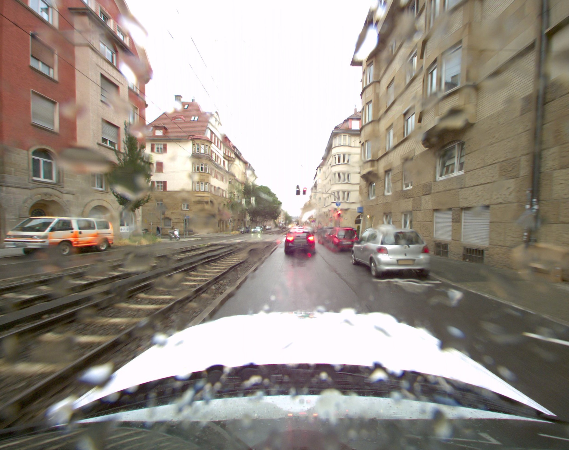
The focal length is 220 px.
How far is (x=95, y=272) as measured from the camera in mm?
7867

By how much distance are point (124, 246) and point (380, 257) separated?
16.8 metres

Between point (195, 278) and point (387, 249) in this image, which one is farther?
point (195, 278)

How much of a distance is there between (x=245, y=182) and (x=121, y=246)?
4900 centimetres

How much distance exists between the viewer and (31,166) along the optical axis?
1447 centimetres

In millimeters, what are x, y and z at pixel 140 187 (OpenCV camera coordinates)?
(-10673, -2728, 17228)

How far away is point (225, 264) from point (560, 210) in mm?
10888

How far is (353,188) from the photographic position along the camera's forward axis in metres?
38.6

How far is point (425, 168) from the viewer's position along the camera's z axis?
1162 cm

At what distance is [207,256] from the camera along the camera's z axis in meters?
11.4

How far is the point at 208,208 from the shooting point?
4216 centimetres

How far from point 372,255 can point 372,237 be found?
2.33 ft

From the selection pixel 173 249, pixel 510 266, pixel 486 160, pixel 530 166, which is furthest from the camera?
pixel 173 249

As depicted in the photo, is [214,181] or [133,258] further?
[214,181]

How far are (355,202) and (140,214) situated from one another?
102 ft

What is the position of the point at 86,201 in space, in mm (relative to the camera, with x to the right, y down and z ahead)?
(-15190, -1753, 18031)

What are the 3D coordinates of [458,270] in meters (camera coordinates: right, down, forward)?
(5.71, 1.45, 7.08)

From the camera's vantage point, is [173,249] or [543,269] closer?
[543,269]

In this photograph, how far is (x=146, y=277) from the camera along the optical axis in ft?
22.4

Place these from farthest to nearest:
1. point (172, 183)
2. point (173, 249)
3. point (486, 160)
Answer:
point (172, 183)
point (173, 249)
point (486, 160)

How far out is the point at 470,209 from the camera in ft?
28.2

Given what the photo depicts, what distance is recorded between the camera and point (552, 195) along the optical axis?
18.6 feet

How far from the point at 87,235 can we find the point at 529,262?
18.9 metres
